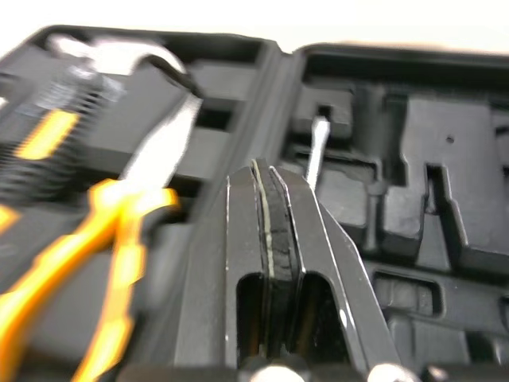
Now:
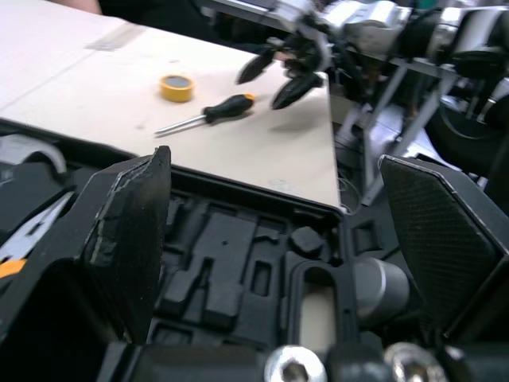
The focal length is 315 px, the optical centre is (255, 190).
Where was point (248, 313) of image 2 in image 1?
out of view
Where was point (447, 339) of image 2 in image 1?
on the gripper
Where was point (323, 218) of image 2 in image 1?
out of view
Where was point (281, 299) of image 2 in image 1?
out of view
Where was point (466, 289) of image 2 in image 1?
on the gripper
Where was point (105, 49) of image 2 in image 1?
out of view
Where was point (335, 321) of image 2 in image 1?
out of view
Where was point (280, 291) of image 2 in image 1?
out of view
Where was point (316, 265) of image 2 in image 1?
out of view
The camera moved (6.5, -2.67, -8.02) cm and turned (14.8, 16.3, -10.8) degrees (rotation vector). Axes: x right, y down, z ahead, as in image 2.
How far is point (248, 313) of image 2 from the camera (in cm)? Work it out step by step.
Match in image 1: out of view, so can't triangulate
Estimated depth ~ 22.4 cm
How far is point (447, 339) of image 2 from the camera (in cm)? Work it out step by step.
Match in image 1: it moves with the camera, so can't triangulate
Estimated depth ~ 6.7 cm
